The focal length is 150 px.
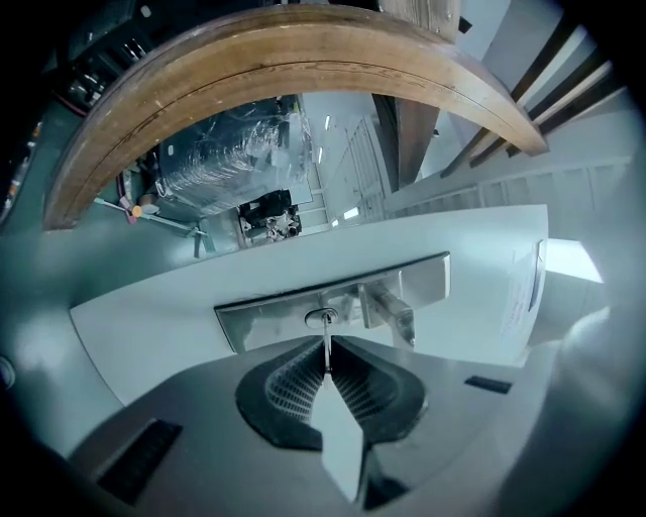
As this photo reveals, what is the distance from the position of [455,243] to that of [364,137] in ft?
10.793

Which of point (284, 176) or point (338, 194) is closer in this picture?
point (284, 176)

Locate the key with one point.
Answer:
[326, 341]

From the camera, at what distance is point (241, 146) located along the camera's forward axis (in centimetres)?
53.3

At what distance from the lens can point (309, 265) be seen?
0.567 ft

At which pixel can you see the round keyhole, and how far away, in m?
[322, 318], 0.174 m

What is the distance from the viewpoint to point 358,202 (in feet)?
11.704

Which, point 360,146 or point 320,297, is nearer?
point 320,297

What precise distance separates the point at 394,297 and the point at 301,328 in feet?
0.376

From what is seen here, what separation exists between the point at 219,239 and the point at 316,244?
1.864m

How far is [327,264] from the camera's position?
17.5 centimetres

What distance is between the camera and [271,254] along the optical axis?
0.546ft

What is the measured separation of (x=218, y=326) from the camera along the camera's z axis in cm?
17.0

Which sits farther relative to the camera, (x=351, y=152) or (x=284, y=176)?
(x=351, y=152)

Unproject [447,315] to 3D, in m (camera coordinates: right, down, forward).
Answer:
(0.215, 0.098, 0.215)

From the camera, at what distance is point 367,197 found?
307.9 centimetres

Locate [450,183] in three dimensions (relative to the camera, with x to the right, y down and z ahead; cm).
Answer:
(120.6, -72.8, 112.2)

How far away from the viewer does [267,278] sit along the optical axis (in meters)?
0.169

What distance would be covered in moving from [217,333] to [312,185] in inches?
218.83
